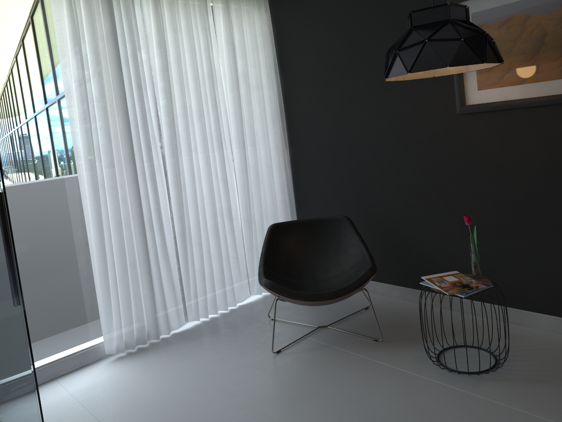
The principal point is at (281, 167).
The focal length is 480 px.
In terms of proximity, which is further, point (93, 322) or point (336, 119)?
point (336, 119)

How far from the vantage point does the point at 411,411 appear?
2.27 m

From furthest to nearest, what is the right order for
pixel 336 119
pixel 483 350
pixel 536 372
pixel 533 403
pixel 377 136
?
pixel 336 119 → pixel 377 136 → pixel 483 350 → pixel 536 372 → pixel 533 403

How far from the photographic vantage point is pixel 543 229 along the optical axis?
9.25 feet

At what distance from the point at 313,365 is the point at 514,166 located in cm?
167

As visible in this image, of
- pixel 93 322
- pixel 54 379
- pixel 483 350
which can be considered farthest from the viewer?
pixel 93 322

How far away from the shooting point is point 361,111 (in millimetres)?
3658

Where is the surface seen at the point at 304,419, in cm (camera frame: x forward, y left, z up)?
(231, -11, -120)

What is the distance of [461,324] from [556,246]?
765 mm

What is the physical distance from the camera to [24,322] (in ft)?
6.02

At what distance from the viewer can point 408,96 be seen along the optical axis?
3.35 m

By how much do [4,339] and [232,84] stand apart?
2557 mm

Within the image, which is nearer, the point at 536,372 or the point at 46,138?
the point at 536,372

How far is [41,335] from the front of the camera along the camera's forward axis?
3034 millimetres

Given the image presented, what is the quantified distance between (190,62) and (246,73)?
507 mm

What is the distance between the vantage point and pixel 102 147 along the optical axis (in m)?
3.22

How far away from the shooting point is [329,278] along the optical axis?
11.0ft

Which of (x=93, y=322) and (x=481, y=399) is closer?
(x=481, y=399)

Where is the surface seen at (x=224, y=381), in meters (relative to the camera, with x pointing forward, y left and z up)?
(2.74, 0.32, -1.21)

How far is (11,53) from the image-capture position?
9.66 feet

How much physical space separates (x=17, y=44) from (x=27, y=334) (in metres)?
1.91

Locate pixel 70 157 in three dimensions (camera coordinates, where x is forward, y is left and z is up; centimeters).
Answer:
(317, 137, 6)

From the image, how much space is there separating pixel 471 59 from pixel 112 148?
2.23m
